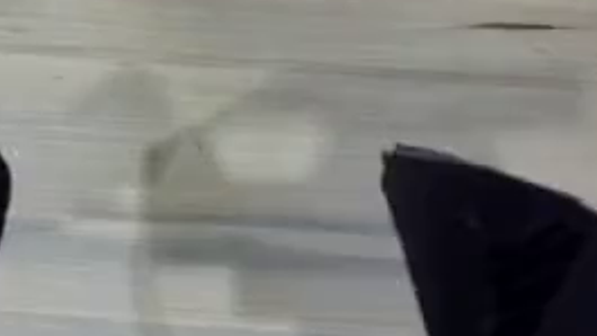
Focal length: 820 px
what depth is the surface at [91, 77] at
Reply in plain English.
From where the picture was taken, the surface at [91, 77] is about 451 mm away.
Depth reading at the surface at [316, 91]? Reply in plain English.
From the viewpoint of this photo, the surface at [316, 91] is 466 mm away.
What distance separates the surface at [571, 138] from the camera? Reply in plain English.
The camera's distance to the surface at [571, 138] comes out to 484 mm.
